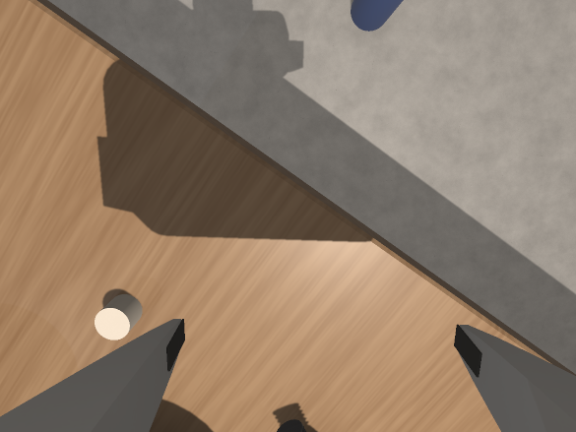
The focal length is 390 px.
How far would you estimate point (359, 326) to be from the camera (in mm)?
212

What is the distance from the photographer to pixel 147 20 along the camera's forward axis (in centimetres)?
94.6

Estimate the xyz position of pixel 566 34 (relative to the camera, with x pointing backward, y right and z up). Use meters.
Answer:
(-0.922, 0.657, 0.427)

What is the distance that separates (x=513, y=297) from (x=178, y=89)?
3.431 feet

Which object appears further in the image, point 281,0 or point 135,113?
point 281,0

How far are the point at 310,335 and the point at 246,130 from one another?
0.840 meters

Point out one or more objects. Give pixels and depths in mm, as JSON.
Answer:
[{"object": "cap", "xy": [118, 317], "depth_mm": 198}]

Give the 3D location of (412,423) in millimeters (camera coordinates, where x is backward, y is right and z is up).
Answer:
(-225, 71, -119)

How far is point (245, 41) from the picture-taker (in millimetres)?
950

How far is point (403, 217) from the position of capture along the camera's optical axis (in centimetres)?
103.6

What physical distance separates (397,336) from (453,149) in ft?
2.914

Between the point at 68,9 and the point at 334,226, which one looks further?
the point at 68,9

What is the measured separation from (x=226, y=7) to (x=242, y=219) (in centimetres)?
89.3

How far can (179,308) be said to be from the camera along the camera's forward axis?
213mm

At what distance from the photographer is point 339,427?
227 millimetres

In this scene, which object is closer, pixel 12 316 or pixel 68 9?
pixel 12 316

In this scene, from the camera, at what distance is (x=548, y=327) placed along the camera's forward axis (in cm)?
109.4

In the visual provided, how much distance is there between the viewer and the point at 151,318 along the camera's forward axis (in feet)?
0.707
